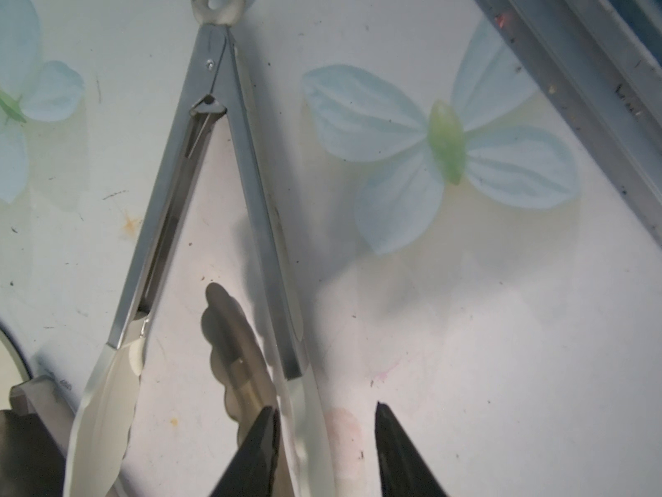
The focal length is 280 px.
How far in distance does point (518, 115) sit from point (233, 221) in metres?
0.131

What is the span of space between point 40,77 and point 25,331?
0.143 m

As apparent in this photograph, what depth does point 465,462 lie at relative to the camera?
0.409ft

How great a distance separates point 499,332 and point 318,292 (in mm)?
79

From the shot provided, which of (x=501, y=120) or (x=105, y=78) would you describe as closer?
(x=501, y=120)

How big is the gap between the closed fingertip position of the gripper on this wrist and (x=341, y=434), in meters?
0.051

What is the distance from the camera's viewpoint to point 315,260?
0.435 feet

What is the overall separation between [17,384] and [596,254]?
31.2 centimetres

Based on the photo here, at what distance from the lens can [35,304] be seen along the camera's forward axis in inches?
6.45

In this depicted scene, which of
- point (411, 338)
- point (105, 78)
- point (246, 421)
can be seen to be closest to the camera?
point (246, 421)

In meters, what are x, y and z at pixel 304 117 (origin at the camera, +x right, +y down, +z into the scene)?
(-0.012, -0.056, 0.131)

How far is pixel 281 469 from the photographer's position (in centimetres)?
11.2

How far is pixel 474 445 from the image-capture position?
0.124 metres

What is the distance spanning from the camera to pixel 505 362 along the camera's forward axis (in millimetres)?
121

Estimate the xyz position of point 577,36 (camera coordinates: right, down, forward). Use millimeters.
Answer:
(94, -76, 113)

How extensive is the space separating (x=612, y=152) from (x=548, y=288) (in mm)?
53

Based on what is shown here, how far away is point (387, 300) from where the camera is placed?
0.419 ft

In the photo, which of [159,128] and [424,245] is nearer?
[424,245]

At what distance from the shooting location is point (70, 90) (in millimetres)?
153

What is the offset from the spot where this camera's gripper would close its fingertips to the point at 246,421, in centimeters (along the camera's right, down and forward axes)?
(-2.9, 0.9, 1.1)

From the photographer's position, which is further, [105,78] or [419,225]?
[105,78]

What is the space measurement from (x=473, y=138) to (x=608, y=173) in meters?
0.050

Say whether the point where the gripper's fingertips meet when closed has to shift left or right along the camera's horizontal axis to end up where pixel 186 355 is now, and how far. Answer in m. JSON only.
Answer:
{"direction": "left", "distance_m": 0.075}

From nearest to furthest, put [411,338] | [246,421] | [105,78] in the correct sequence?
[246,421] → [411,338] → [105,78]

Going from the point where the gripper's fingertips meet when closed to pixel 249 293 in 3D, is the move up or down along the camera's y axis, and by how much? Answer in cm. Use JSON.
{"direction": "up", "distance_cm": 3.2}

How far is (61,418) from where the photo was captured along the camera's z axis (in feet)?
0.503

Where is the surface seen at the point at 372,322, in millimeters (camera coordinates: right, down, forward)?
(19, 32, 129)
